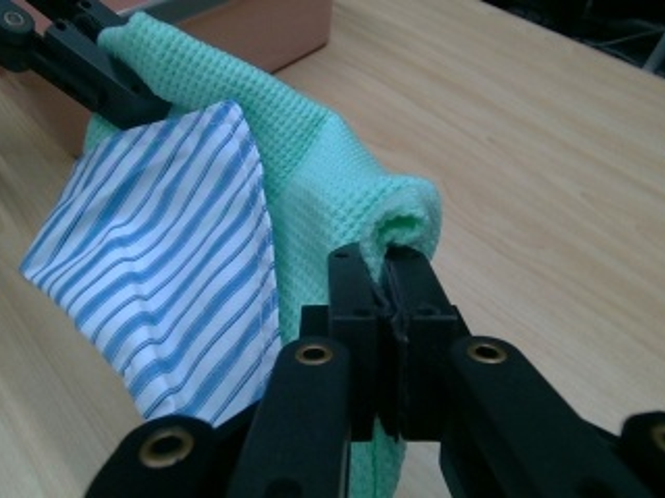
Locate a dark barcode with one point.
not in view
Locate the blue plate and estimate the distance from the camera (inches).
not visible
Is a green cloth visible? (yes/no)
yes
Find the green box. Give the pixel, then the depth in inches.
not in view
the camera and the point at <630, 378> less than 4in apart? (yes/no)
no
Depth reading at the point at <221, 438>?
2.4in
